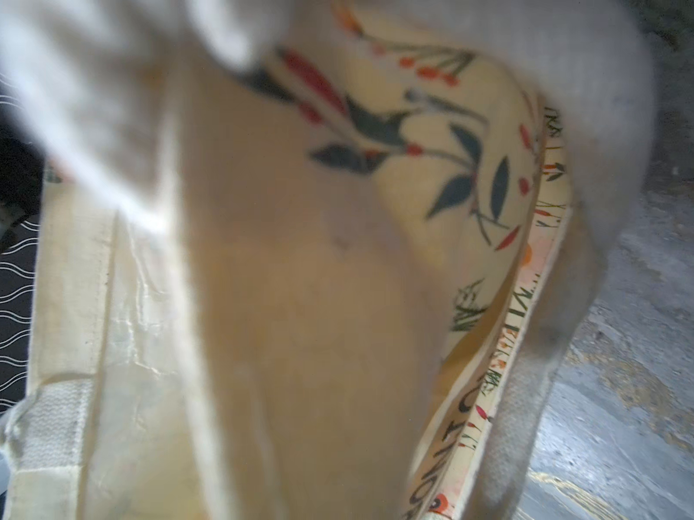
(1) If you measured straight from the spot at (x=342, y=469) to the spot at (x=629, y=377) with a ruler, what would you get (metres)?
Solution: approximately 0.253 m
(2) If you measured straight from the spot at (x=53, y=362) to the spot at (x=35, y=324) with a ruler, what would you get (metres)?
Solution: approximately 0.024 m
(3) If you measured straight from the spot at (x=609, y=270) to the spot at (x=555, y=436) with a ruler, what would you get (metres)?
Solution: approximately 0.128 m
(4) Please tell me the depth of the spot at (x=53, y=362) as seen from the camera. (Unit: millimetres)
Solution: approximately 165 mm
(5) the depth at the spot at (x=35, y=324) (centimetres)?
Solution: approximately 16.5 cm
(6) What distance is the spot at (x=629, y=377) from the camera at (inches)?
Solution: approximately 8.7 in
